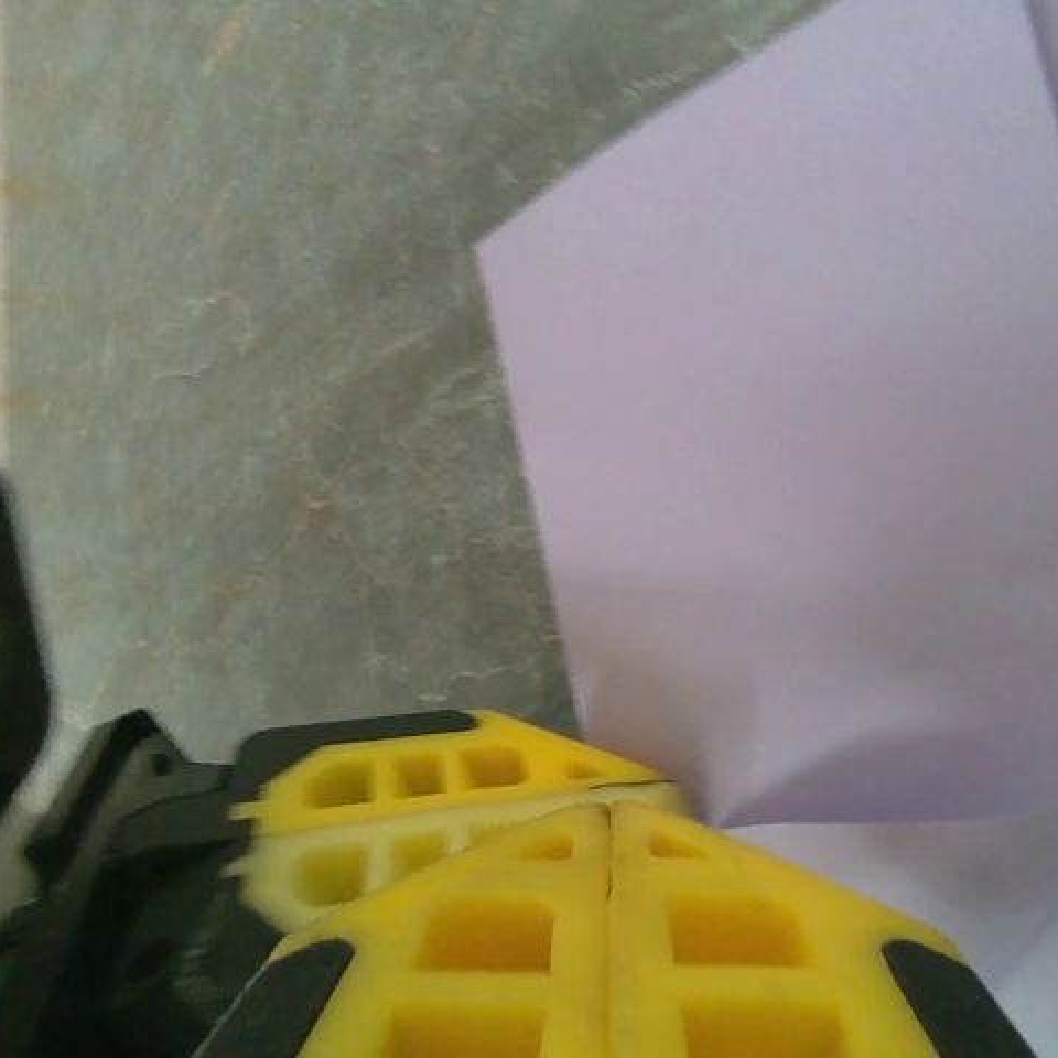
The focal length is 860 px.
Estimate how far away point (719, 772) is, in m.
0.136
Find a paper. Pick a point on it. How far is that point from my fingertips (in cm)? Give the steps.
Where the fingertips would meet: at (618, 846), depth ≈ 9.3 cm
Paper: at (862, 571), depth ≈ 11.7 cm
Forward = object depth - fingertip depth = 11.7 - 9.3 = 2.4 cm
Right of the fingertips ≈ 3.3 cm
Down from the fingertips ≈ -2.8 cm
Total distance = sqrt(forward^2 + right^2 + down^2) = sqrt(2.4^2 + 3.3^2 + (-2.8)^2) = 4.9 cm
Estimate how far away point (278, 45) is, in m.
0.249
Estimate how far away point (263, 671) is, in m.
0.263
